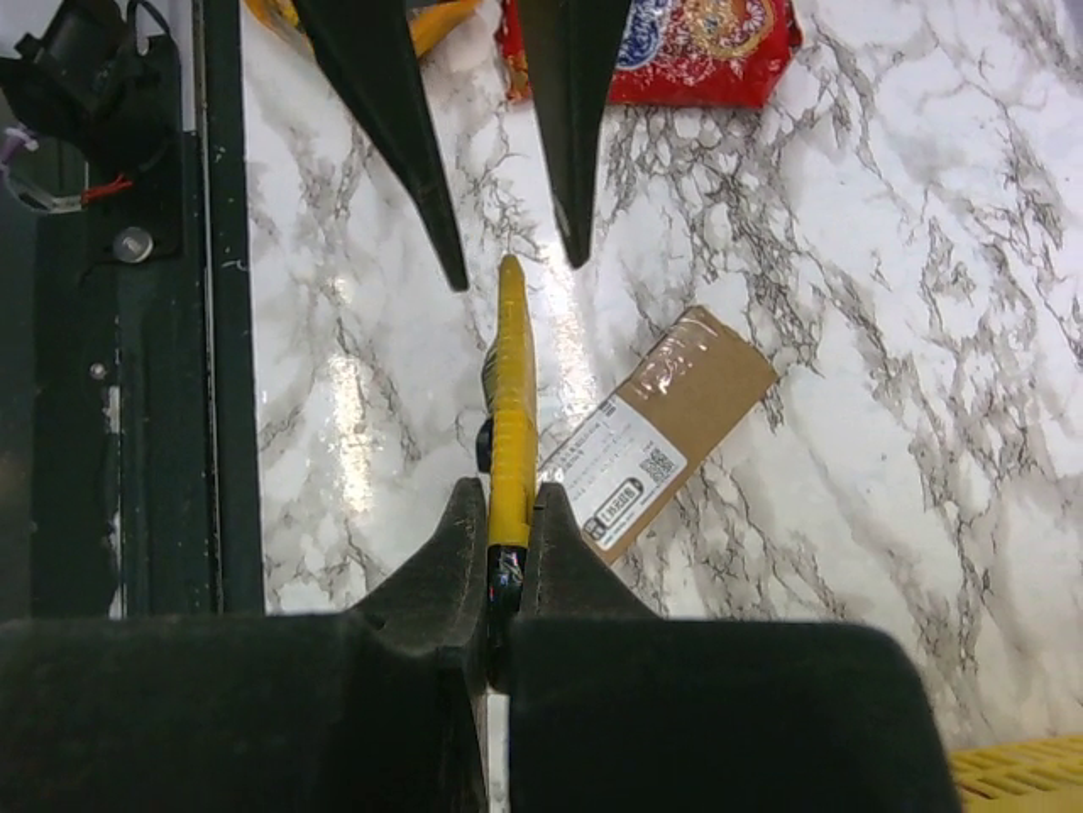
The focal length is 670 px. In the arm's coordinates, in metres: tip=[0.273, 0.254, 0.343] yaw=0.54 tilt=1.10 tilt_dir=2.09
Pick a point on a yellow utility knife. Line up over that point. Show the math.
Yellow utility knife: pixel (511, 388)
Going straight down, the gripper lands at: (525, 545)
Error right in the picture ≈ -0.002 m
Error up in the picture ≈ 0.027 m
Picture right, in the arm's axes = (cos(yaw), sin(yaw)) = (cos(0.54), sin(0.54)) = (0.858, 0.514)
Picture up, in the arm's axes = (-sin(yaw), cos(yaw)) = (-0.514, 0.858)
Move = error right × picture right + error up × picture up = -0.002 × (0.858, 0.514) + 0.027 × (-0.514, 0.858) = (-0.016, 0.022) m
Target = tip + move = (0.273, 0.254) + (-0.016, 0.022) = (0.257, 0.276) m
Length of the move = √((-0.016)² + 0.022²) = 0.027 m
Lined up before moving (within 0.02 m)? 0.027 ≥ 0.02, so no
